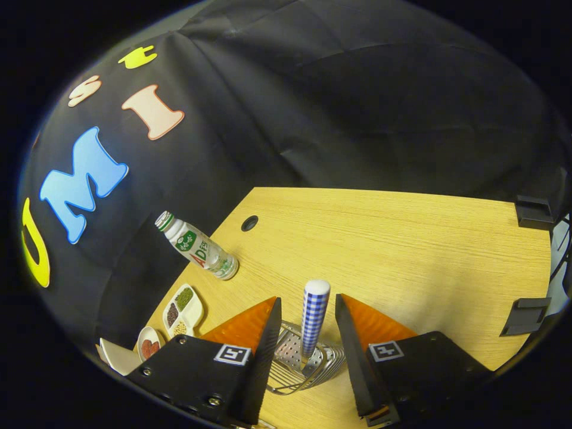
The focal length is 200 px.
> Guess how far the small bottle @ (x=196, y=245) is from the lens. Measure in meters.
0.301 m
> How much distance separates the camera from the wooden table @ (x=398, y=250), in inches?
8.9 in
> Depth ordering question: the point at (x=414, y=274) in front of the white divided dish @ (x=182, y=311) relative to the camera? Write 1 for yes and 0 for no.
1
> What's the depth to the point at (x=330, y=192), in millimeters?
402 mm
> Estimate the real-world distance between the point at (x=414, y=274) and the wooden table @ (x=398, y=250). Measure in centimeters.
4.7 cm
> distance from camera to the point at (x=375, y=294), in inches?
7.9 in
